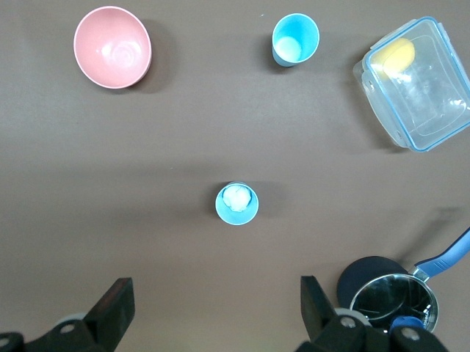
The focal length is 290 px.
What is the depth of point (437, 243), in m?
0.598
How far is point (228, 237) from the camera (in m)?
0.604
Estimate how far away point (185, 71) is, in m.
0.544
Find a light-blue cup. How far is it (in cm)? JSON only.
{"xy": [296, 33], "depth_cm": 51.2}
